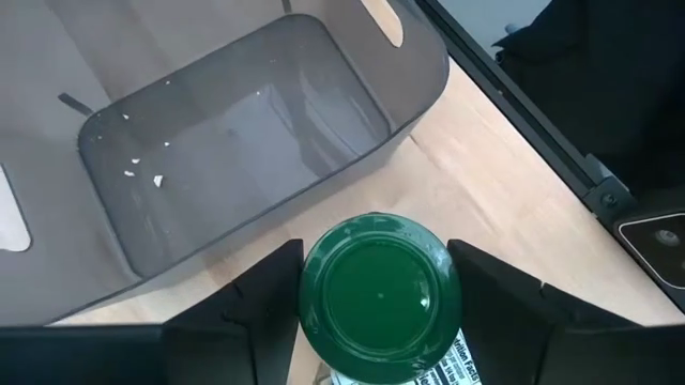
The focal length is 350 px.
- Along the viewing direction, how far away is the spot at pixel <406, 288>? Reply in plain English.
- Close to 0.088 m.
- Give the depth of the spot at pixel <655, 125> relative to the camera. Reply in plain English.
- 0.375 m or so.
- does the spot at pixel <242, 70> exceed 0.09 m in distance from the camera
Reply YES or NO.
- YES
- Is the spot at pixel <154, 24> or the spot at pixel <541, 273> the nearer one? Reply in plain English.
- Looks like the spot at pixel <541, 273>.
- distance from camera to the spot at pixel <552, 186>? Reply in plain English.
- The depth is 0.204 m.
- Work out how far the spot at pixel <154, 24> is from the spot at pixel <655, 125>. Reply in plain English.
- Just about 0.489 m.
- How far into the scene is the spot at pixel <121, 270>, counting from the camera? Reply in plain English.
- Roughly 0.196 m from the viewpoint.
